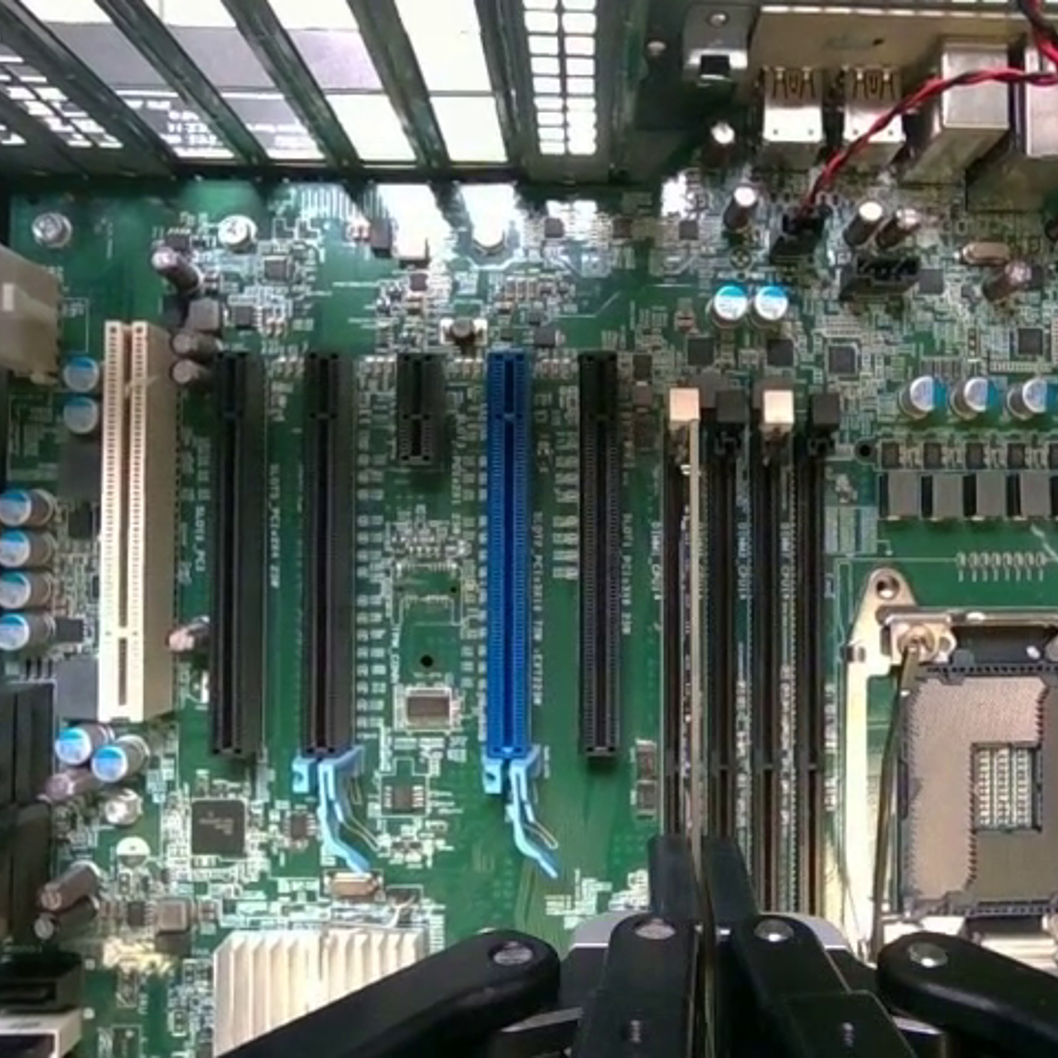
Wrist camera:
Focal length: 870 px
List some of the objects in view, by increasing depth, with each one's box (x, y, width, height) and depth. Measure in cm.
1. white expansion slot: [97, 322, 79, 401], 18.4 cm
2. black expansion slot: [703, 390, 46, 448], 18.9 cm
3. blue expansion slot: [483, 350, 72, 527], 19.0 cm
4. black expansion slot: [794, 392, 48, 523], 19.1 cm
5. white heatsink: [214, 928, 211, 128], 19.2 cm
6. black memory slot: [302, 353, 53, 403], 19.4 cm
7. black memory slot: [207, 353, 62, 405], 19.4 cm
8. black expansion slot: [395, 353, 52, 116], 19.6 cm
9. black memory slot: [747, 428, 42, 480], 19.7 cm
10. black expansion slot: [577, 353, 45, 405], 19.9 cm
11. black memory slot: [661, 436, 27, 397], 20.2 cm

